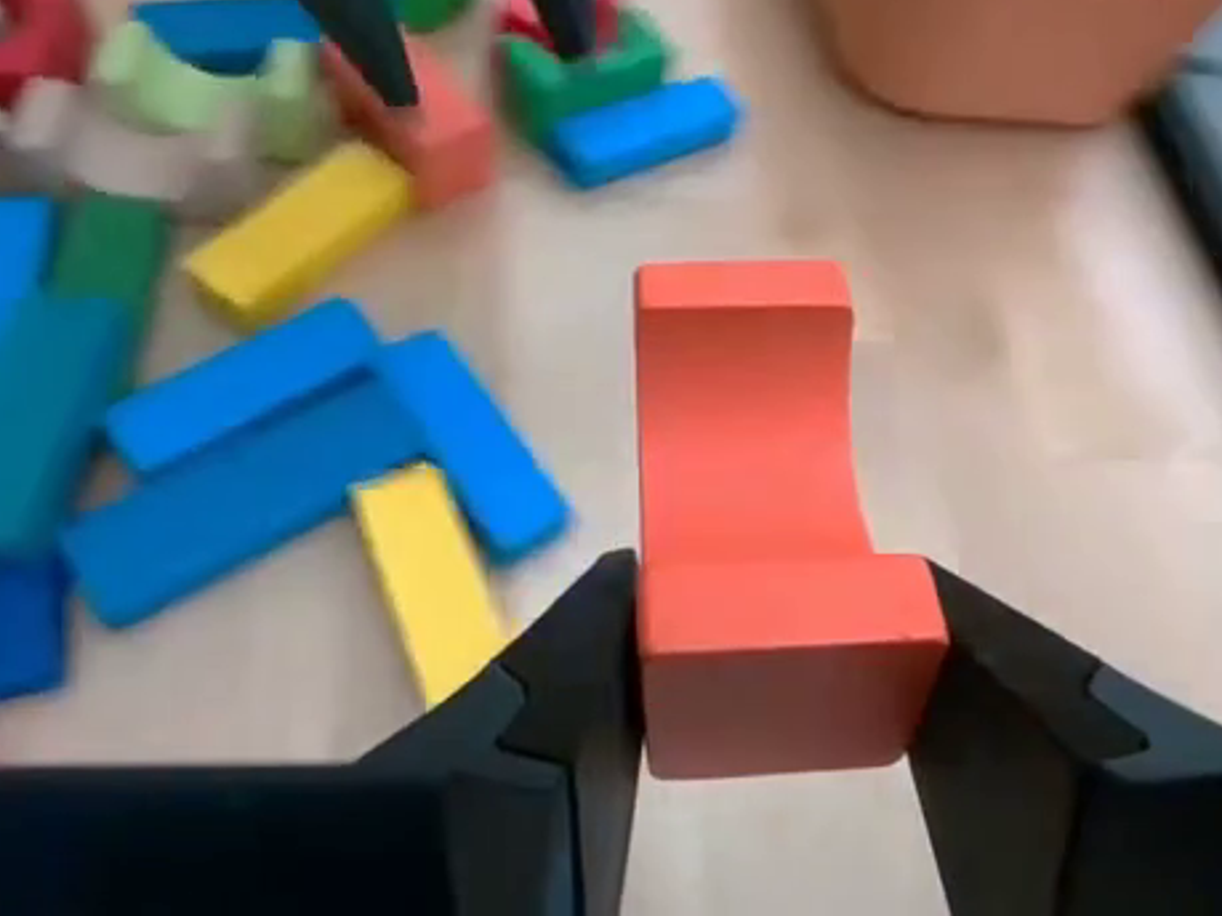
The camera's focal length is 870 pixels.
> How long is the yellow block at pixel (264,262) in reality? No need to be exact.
7 cm
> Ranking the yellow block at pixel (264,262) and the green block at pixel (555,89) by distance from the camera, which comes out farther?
The green block
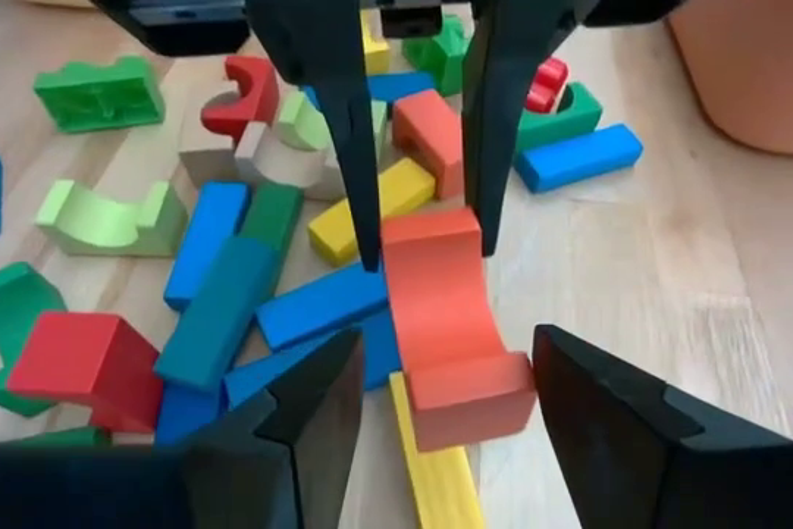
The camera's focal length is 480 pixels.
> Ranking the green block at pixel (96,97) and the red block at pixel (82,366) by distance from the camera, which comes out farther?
The green block
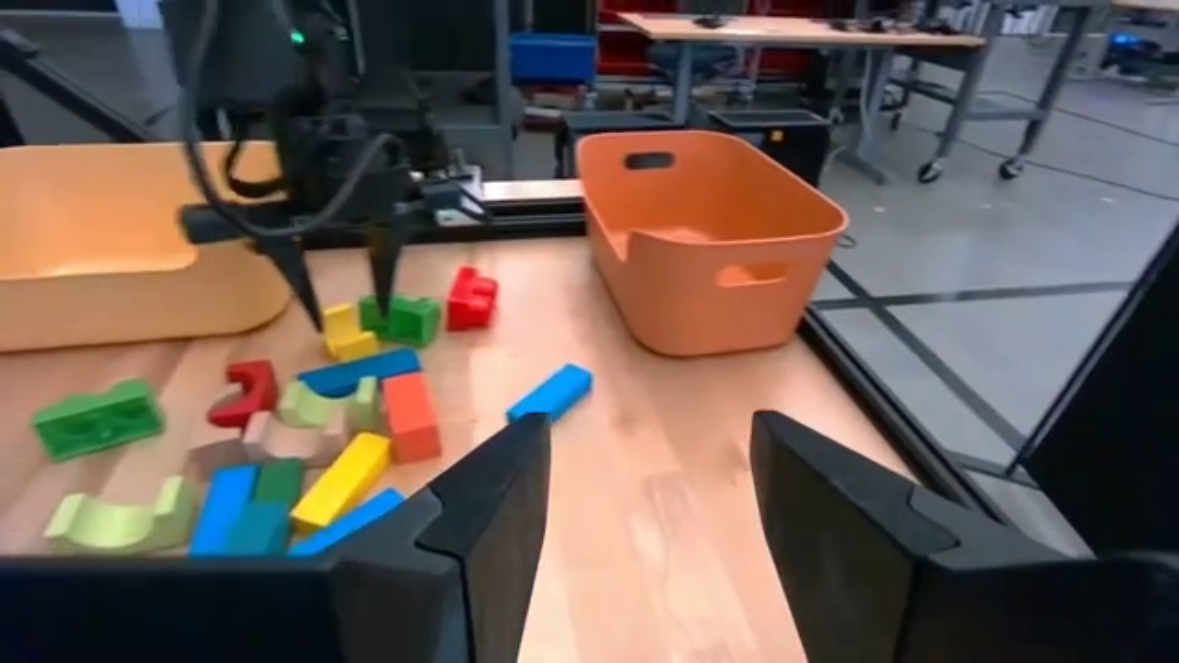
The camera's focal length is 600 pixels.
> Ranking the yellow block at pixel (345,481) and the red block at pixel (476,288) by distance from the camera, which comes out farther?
The red block
